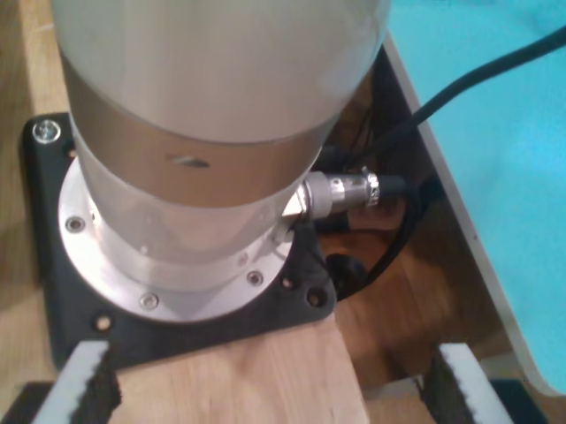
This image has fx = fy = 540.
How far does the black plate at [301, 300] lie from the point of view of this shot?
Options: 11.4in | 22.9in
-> 11.4in
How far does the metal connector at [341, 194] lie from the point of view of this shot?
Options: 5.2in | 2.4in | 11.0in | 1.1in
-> 11.0in
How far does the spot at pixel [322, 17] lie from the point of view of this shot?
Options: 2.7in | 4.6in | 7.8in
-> 4.6in
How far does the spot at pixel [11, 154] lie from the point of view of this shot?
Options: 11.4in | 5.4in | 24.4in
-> 11.4in
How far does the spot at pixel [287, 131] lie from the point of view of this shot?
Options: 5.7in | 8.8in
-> 5.7in
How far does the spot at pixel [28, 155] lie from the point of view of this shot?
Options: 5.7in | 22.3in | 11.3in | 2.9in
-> 11.3in
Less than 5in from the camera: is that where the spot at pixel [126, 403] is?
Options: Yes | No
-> No
